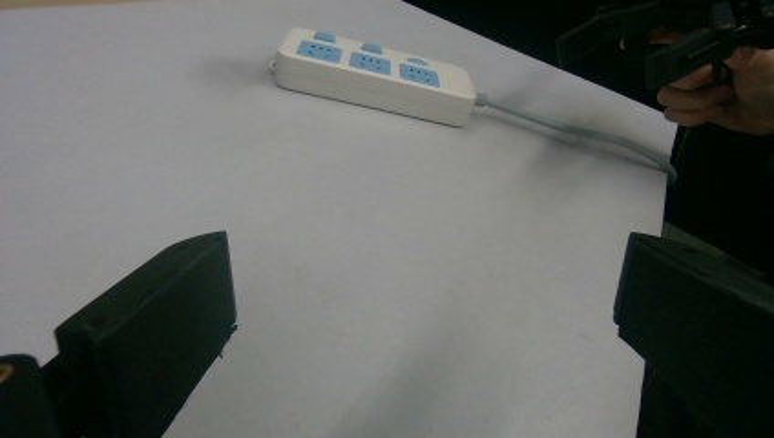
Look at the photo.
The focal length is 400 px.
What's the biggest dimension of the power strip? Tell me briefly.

The longest measurement of the power strip is around 6.4 in.

